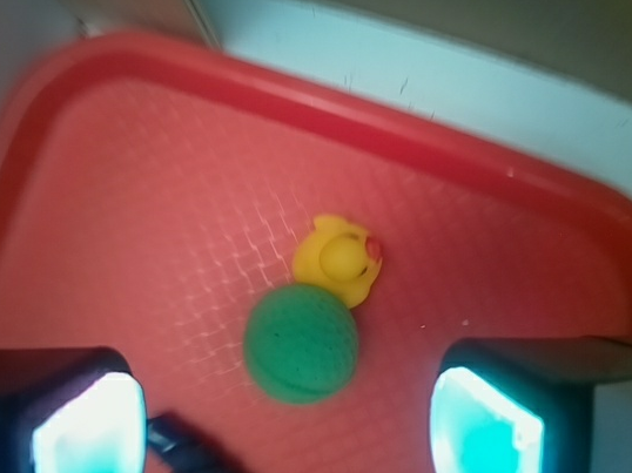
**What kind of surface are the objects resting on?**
A red textured plastic tray

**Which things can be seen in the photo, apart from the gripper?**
A yellow rubber duck, a green ball and a partly visible dark object are in a red tray.

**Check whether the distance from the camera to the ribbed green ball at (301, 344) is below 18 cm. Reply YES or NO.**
YES.

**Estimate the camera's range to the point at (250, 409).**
15.7 cm.

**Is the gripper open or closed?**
Open

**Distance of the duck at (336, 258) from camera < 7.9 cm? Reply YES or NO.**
NO.

